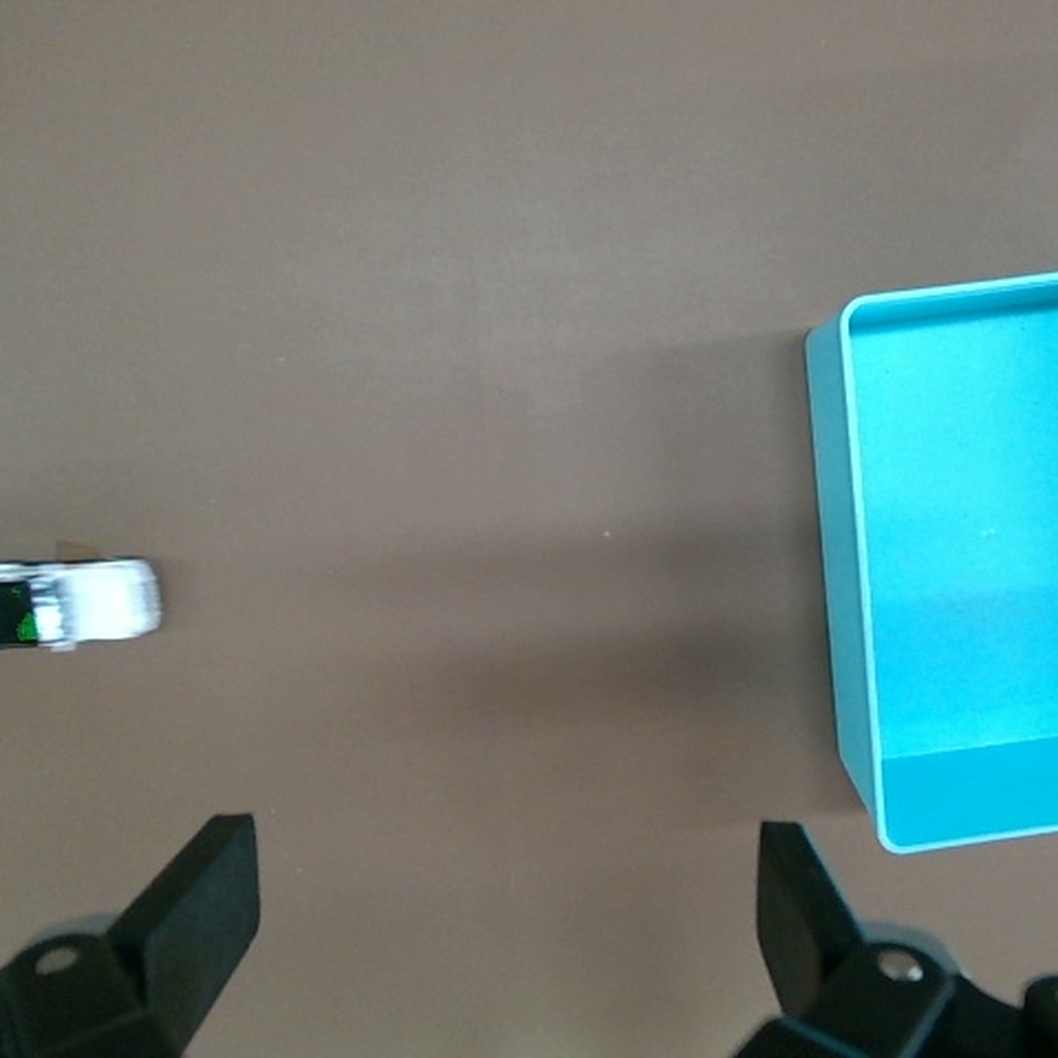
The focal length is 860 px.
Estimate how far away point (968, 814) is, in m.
0.516
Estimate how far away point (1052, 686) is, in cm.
58.4
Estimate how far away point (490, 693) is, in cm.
57.7
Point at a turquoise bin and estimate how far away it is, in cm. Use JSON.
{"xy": [1043, 446], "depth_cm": 56.0}
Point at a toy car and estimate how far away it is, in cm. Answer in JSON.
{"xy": [1, 605], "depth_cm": 51.0}
